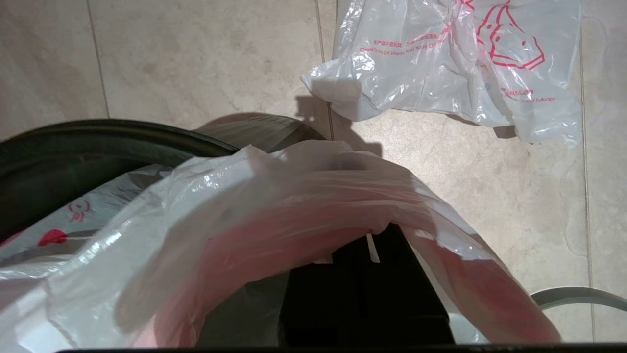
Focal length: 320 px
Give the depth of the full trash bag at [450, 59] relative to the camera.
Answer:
About 11.9 inches from the camera.
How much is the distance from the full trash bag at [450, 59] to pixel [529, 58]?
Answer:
Roughly 2.9 inches.
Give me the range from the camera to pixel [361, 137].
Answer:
That's 15.9 inches.
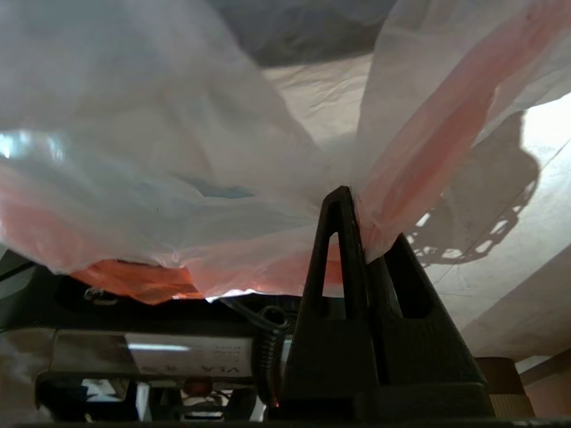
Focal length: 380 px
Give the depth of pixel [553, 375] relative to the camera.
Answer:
About 38.0 inches from the camera.
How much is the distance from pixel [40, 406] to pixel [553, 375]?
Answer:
Roughly 45.0 inches.
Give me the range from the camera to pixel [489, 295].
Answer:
That's 28.9 inches.
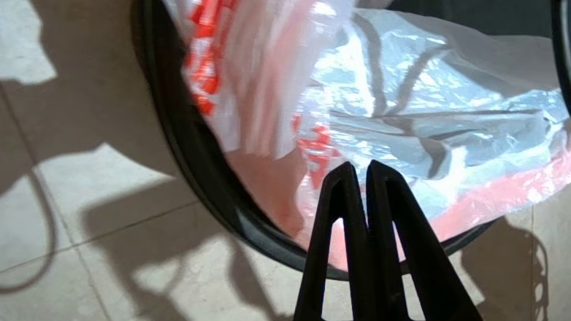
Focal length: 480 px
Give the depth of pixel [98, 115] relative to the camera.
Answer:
About 17.2 inches from the camera.
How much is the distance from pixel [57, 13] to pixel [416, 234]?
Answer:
Roughly 15.5 inches.
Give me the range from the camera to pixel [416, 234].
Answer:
That's 4.2 inches.
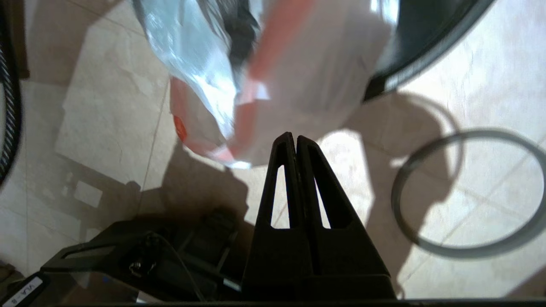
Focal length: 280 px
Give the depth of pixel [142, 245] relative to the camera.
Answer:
About 15.4 inches from the camera.
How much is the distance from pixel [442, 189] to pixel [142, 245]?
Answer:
Roughly 19.5 inches.
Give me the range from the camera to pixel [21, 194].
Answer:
That's 28.6 inches.
